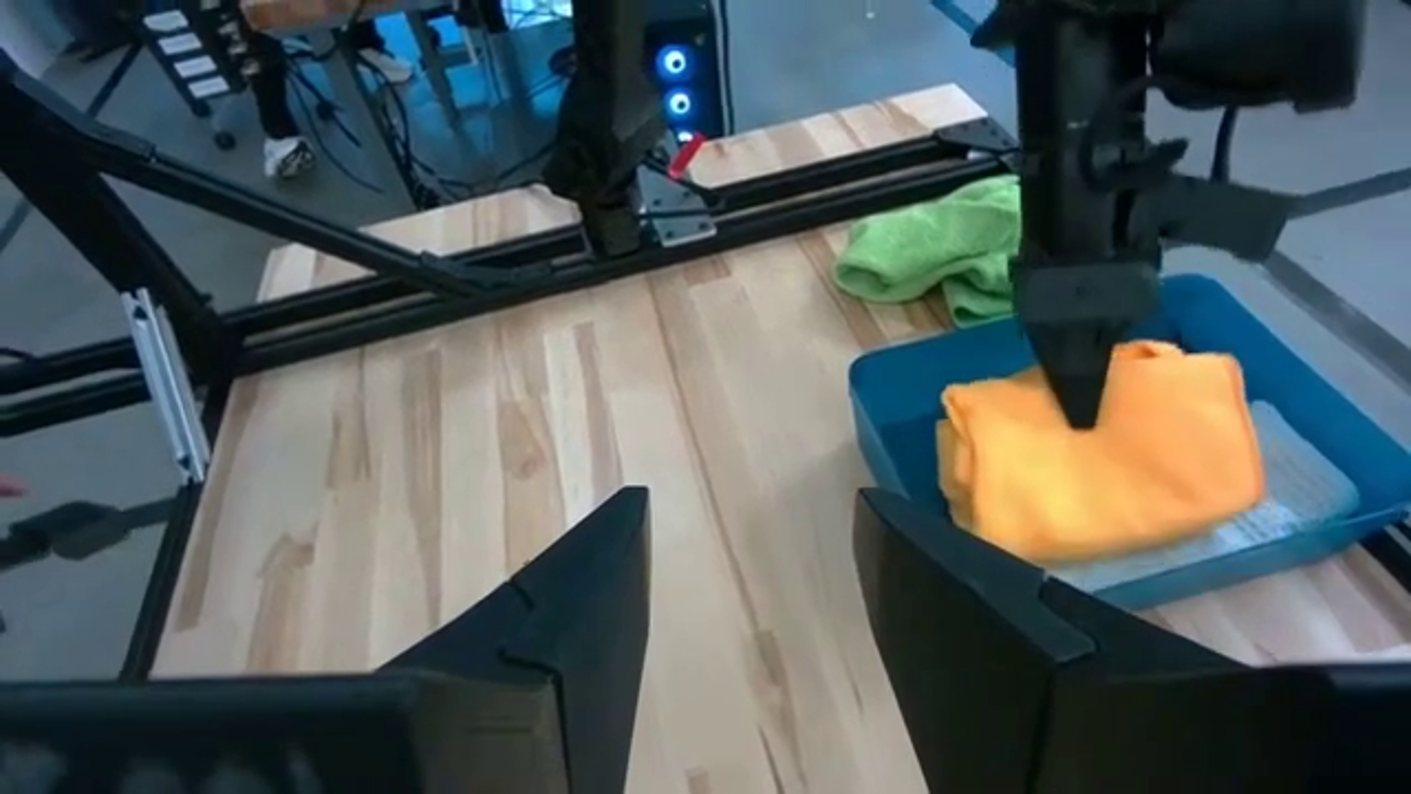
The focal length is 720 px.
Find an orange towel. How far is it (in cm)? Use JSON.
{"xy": [1070, 495], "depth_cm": 36.7}
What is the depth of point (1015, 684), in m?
0.066
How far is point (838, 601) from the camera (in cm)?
42.7
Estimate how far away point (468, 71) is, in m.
2.821
